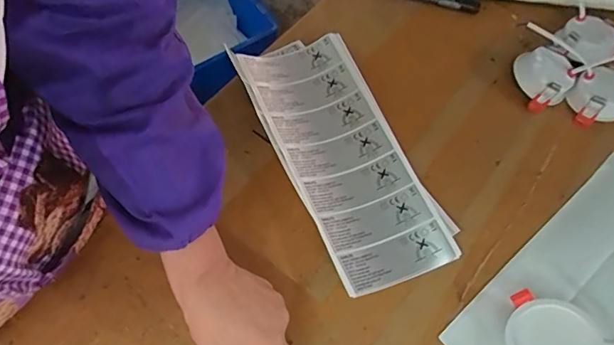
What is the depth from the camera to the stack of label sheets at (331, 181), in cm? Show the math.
Edge pixels: (290, 44), (409, 279)
Real size across the view ≈ 28.3 cm
Size in pixels = √((409 − 290)² + (279 − 44)²) = 263 px
Focal length ≈ 450 px
Depth = focal length × real size / size in pixels = 450 × 28.3 / 263 = 48.4 cm
